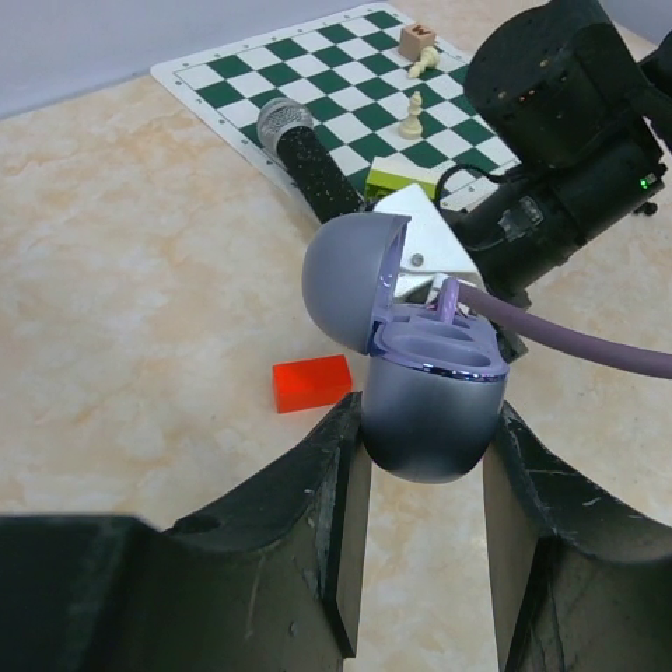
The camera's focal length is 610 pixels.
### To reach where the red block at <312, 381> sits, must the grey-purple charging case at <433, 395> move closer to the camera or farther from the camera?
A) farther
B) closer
A) farther

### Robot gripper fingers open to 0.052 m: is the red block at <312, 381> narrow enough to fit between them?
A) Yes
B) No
A) Yes

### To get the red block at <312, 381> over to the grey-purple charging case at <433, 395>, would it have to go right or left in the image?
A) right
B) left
A) right

